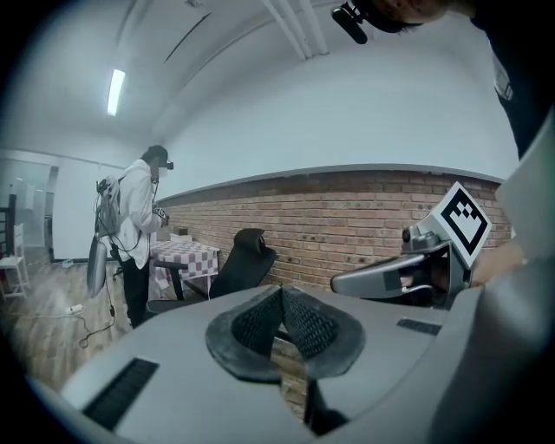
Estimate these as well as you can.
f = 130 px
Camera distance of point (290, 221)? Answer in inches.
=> approx. 39.2 inches
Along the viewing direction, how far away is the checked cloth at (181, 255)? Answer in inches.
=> approx. 37.2 inches
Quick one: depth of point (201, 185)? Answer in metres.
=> approx. 1.349 metres
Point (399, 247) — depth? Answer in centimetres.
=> approx. 65.1 centimetres
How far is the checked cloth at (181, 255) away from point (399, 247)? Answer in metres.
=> approx. 1.623 metres
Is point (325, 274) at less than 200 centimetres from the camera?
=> yes
